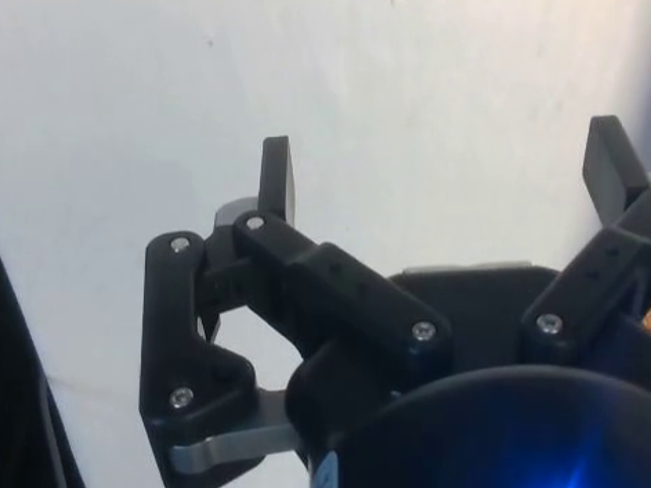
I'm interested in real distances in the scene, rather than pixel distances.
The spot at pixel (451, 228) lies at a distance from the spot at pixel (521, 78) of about 127 millimetres.
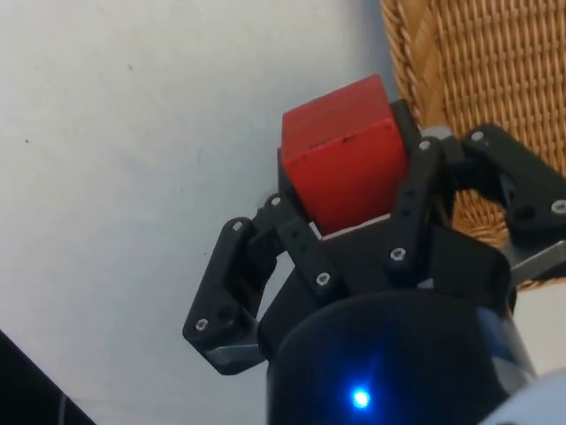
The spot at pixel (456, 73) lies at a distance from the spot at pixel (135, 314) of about 377 millimetres.
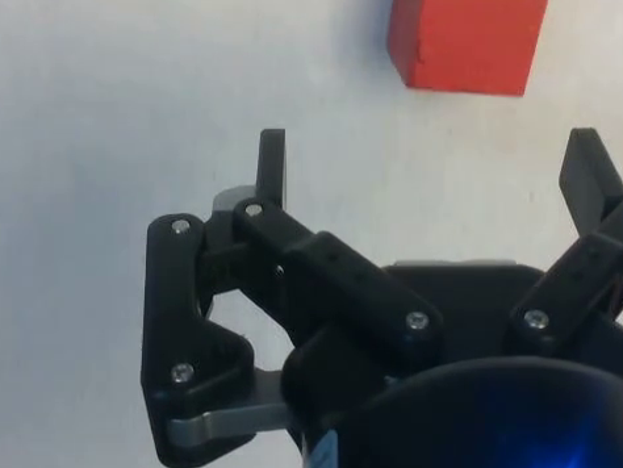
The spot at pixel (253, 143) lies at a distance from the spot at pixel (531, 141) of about 134 millimetres.
